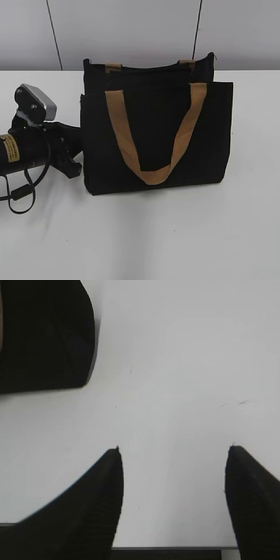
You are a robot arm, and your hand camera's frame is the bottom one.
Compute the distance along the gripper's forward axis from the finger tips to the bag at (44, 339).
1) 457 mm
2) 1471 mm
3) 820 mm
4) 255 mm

4

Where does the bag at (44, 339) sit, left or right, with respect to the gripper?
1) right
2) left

2

